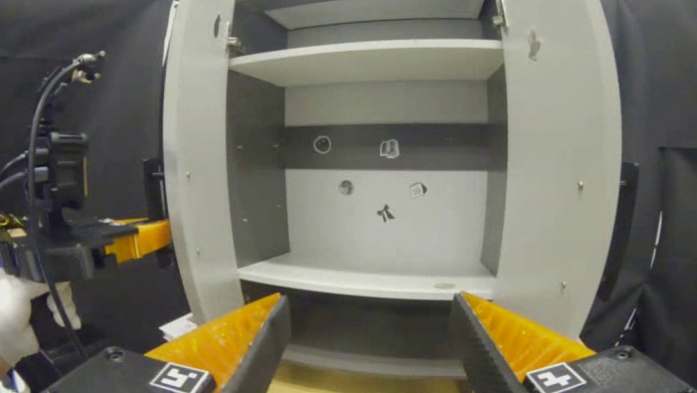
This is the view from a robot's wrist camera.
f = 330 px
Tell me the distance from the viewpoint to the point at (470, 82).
It's 26.1 in away.
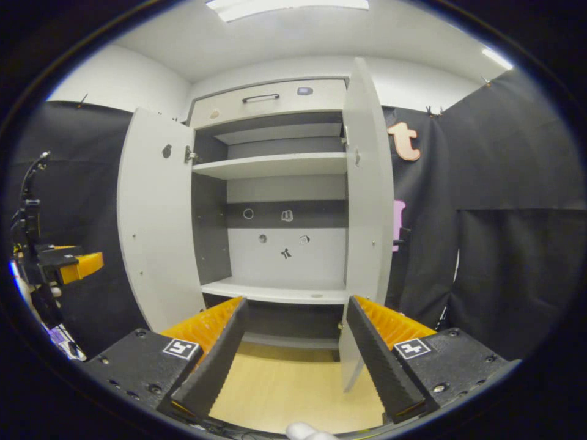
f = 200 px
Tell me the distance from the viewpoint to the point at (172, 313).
It's 17.5 in away.
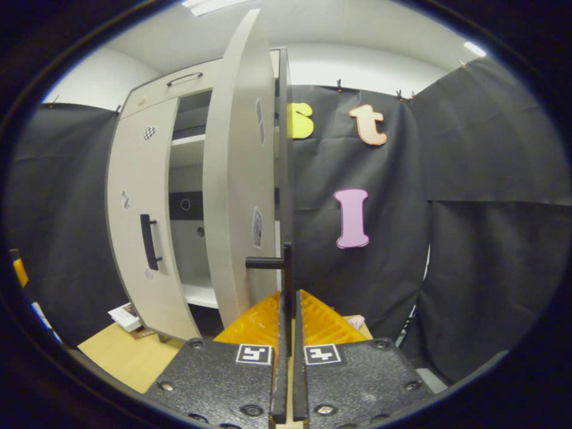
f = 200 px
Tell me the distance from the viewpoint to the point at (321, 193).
It's 31.5 in away.
